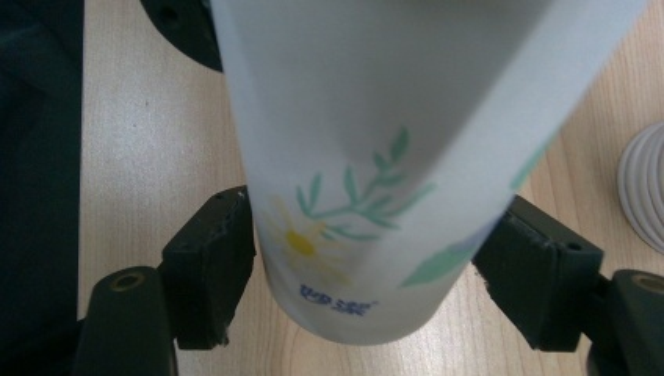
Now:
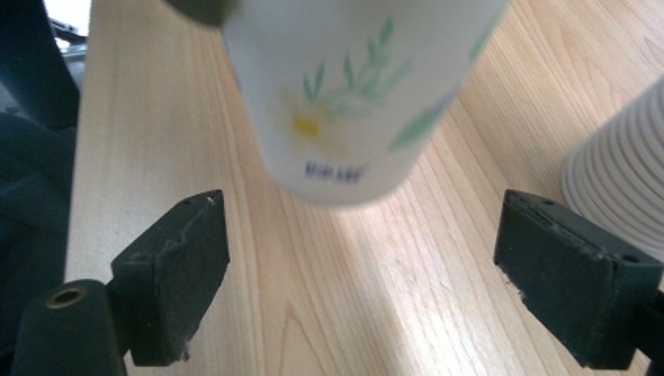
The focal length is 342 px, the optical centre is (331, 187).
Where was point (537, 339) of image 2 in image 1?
hidden
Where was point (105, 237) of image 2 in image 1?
[128, 123]
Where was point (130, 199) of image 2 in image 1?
[155, 85]
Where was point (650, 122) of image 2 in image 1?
out of view
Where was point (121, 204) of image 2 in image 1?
[145, 88]
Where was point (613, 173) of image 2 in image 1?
out of view
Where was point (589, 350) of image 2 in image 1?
on the gripper
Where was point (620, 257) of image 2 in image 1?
on the gripper
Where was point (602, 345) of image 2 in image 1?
on the gripper
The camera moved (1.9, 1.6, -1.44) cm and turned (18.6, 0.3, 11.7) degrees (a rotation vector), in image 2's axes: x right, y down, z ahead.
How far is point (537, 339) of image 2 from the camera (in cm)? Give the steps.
Same point in image 1: hidden, so can't triangulate
Depth ≈ 15.1 cm
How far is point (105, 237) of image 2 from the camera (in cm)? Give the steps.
Same point in image 1: (128, 123)
Lens distortion: small
Corrected for the turn = (128, 123) rotated by (-18.6, -0.3, -11.7) degrees = (126, 278)
Parallax in y = 278 − 237 = 41 px
Pixels from centre = 278 − 187 = 91 px
Depth = (focal length × move down − pixels from centre × move ahead) ÷ parallax = (342 × 1.6 − 91 × (-1.44)) ÷ 41 = (547.2 − (-131.04)) ÷ 41 = 678.24 ÷ 41 = 16.5 cm
